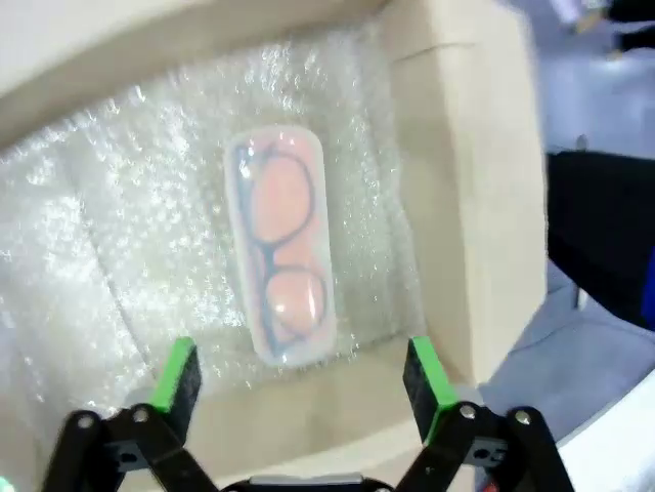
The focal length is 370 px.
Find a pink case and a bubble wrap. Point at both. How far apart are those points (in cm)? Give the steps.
Pink case: pixel (281, 257), depth: about 23.5 cm
Bubble wrap: pixel (103, 236), depth: about 22.1 cm
Offset across the image: about 12.4 cm
Depth offset = 23.5 - 22.1 = 1.4 cm
Total distance = sqrt(offset across the image^2 + depth offset^2) = sqrt(12.4^2 + 1.4^2) = 12.5 cm
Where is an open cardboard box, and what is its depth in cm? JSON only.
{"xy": [470, 205], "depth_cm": 18.3}
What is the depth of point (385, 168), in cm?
23.4
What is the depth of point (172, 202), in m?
0.225
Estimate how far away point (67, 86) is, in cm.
15.2
